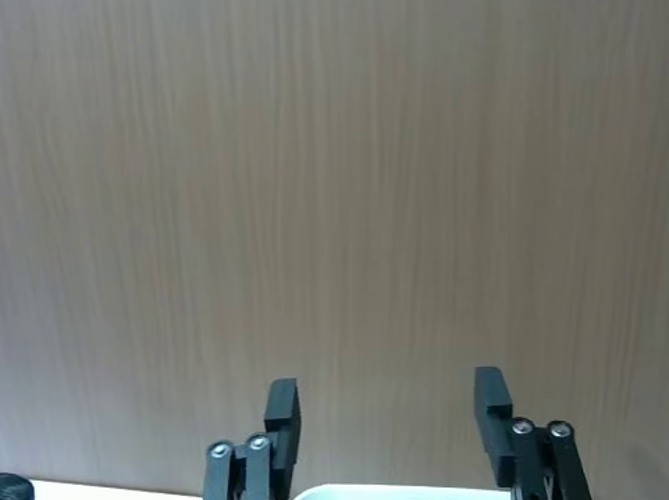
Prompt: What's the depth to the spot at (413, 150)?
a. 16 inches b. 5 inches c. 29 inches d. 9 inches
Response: a

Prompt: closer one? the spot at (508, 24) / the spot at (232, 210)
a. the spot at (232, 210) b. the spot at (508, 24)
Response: b

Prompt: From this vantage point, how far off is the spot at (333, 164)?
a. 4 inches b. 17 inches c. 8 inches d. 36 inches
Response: b

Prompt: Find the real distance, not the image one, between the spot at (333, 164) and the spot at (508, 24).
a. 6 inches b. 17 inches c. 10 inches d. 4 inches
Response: a

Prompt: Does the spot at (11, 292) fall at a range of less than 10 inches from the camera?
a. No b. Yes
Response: a

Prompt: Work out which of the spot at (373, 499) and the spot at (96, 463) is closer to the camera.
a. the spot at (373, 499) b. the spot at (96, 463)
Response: a

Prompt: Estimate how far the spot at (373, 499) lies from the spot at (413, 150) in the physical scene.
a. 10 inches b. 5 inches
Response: a

